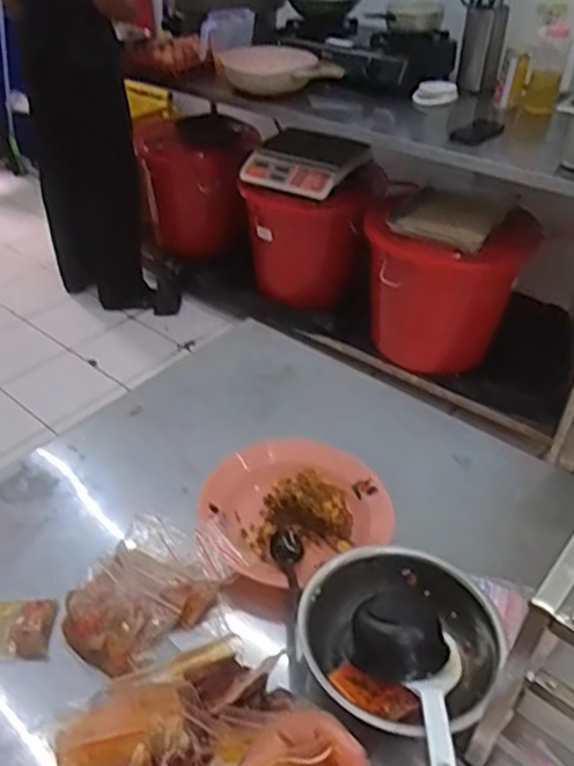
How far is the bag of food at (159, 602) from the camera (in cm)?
69.4
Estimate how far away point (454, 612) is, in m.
0.60
